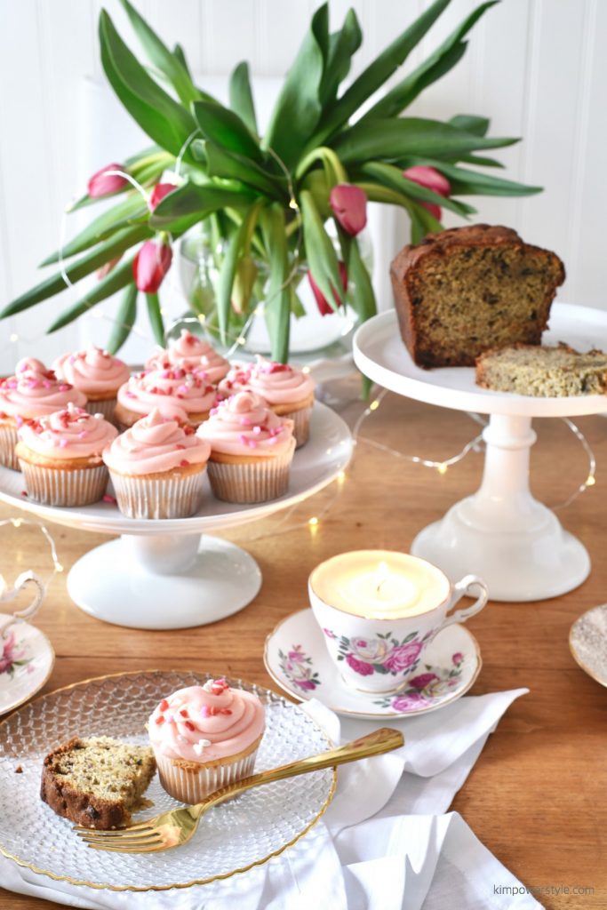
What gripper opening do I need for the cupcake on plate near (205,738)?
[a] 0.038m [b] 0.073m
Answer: [b]
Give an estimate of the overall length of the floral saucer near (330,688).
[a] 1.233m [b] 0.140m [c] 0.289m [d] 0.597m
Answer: [b]
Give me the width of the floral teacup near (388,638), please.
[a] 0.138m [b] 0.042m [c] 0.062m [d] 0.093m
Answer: [d]
